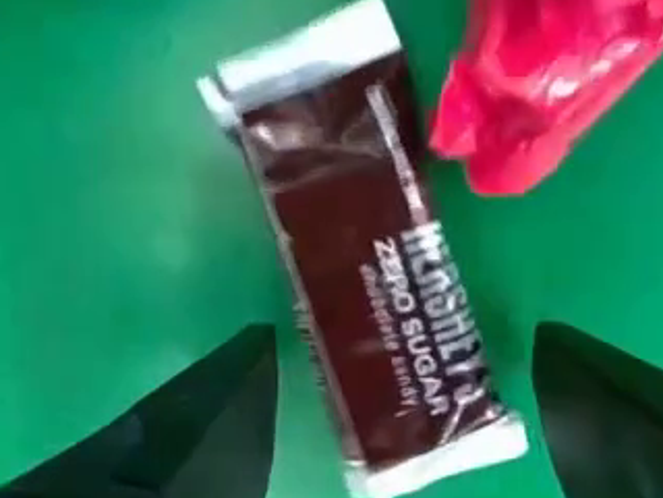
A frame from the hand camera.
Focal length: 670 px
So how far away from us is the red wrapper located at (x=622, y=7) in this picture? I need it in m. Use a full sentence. The red wrapper located at (x=622, y=7) sits 0.080 m from the camera.
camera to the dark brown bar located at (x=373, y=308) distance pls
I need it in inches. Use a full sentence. In this image, the depth of the dark brown bar located at (x=373, y=308) is roughly 4.1 in.
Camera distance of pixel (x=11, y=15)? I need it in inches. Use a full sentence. Seen from the camera, pixel (x=11, y=15) lies at a depth of 4.5 in.
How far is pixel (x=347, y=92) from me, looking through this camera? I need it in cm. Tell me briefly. From the lens, pixel (x=347, y=92) is about 10.3 cm away.
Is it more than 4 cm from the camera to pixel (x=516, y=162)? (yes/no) yes
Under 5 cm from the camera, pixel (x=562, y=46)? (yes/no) no
